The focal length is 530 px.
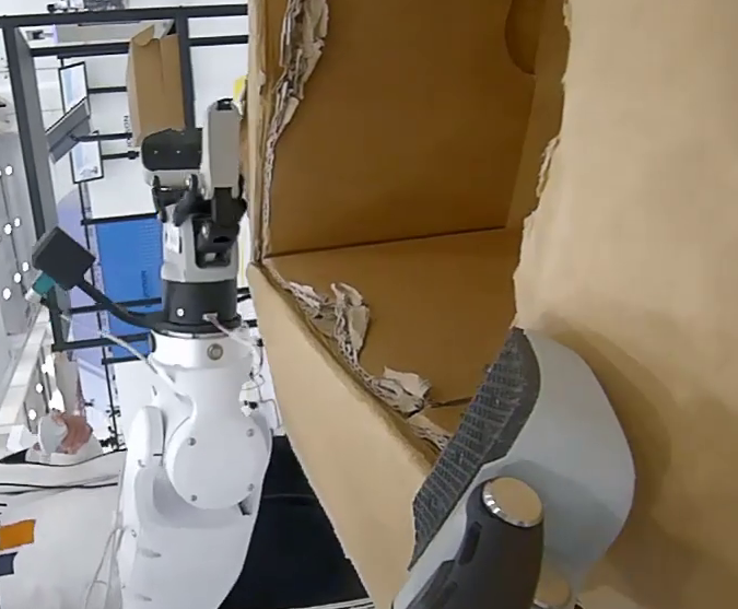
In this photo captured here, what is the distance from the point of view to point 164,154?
0.388m

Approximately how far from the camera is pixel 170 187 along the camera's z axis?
38.9 cm

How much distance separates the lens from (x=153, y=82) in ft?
3.665

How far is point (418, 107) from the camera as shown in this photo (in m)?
0.274

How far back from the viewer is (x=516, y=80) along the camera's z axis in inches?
11.26

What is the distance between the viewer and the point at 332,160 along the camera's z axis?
0.899 feet

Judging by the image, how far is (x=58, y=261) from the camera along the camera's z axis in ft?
1.009

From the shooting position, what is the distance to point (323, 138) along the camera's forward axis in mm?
266

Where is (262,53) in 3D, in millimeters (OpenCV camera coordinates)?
(-50, -117, 243)

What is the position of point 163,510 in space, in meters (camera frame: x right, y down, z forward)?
(-0.157, 0.160, 0.371)

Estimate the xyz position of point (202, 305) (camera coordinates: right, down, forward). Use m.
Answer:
(-0.118, 0.001, 0.356)

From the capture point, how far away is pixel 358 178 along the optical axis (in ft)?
0.929
